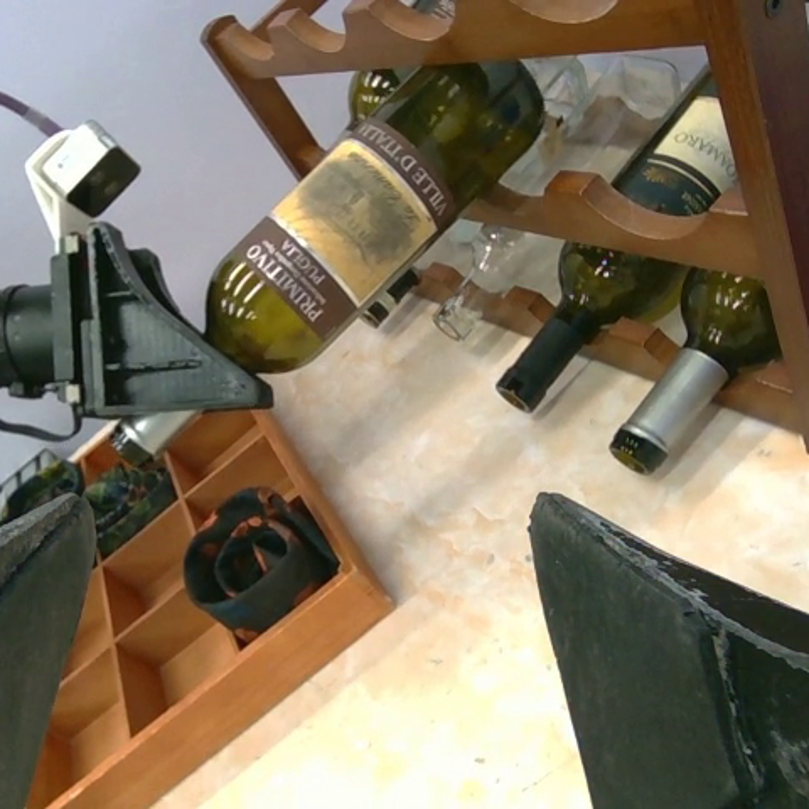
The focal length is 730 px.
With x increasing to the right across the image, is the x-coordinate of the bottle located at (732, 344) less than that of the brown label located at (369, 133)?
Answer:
No.
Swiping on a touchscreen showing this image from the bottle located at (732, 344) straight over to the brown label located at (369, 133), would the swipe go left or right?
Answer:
Left.
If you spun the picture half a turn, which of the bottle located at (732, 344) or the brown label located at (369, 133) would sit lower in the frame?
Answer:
The brown label.
